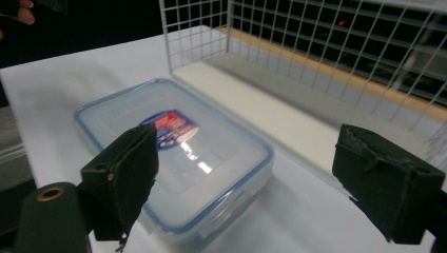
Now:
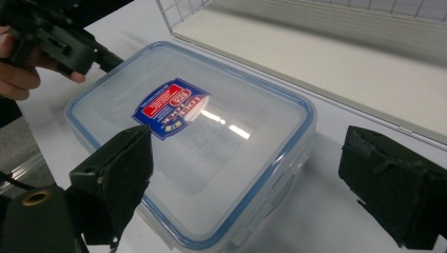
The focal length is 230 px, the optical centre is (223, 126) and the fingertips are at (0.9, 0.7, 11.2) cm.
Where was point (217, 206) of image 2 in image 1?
[191, 206]
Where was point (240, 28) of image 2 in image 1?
[228, 84]
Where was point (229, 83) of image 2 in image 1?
[214, 122]
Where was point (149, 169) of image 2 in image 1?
[155, 167]
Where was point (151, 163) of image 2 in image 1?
[157, 162]
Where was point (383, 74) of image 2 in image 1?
[327, 142]
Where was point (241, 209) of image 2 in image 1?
[210, 210]
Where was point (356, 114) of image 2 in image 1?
[304, 167]
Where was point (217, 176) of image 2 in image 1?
[194, 186]
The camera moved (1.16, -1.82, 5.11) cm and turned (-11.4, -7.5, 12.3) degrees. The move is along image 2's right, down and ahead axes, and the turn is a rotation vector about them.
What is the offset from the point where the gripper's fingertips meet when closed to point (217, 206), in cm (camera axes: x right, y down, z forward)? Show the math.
In image 1: (191, 206)
Lens distortion: small
With the camera's turn undone = (191, 206) rotated by (11.4, 7.5, -12.3) degrees = (234, 159)
Parallax in y = 159 - 206 = -47 px
Pixels from centre = 159 - 126 = 33 px
Depth = (focal length * move down - pixels from centre * move ahead) / parallax = (230 * (-1.82) - 33 * 5.11) / (-47) = (-418.6 - 168.63) / (-47) = -587.23 / (-47) = 12.5 cm
Right of the camera = (x - centre x) * depth / focal length = (217 - 223) * 12.5 / 230 = -0.3 cm
Down from the camera = (y - centre y) * depth / focal length = (206 - 126) * 12.5 / 230 = 4.3 cm
From the fingertips = (right, down, depth) - fingertips = (-0.3, 4.3, 12.5) - (0.9, 0.7, 11.2) = (-1.2, 3.6, 1.3) cm
Between the fingers? no
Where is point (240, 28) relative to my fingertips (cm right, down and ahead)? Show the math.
In image 1: (228, 84)
Lens distortion: small
With the camera's turn undone = (228, 84) rotated by (11.4, 7.5, -12.3) degrees = (245, 30)
Parallax in x = 245 - 240 = 5 px, too small to triangulate
Depth: about 32.6 cm
Right of the camera = (x - centre x) * depth / focal length = (240 - 223) * 32.6 / 230 = 2.4 cm
Down from the camera = (y - centre y) * depth / focal length = (28 - 126) * 32.6 / 230 = -13.9 cm
From the fingertips = (right, down, depth) - fingertips = (2.4, -13.9, 32.6) - (0.9, 0.7, 11.2) = (1.5, -14.6, 21.4) cm
Between the fingers? no
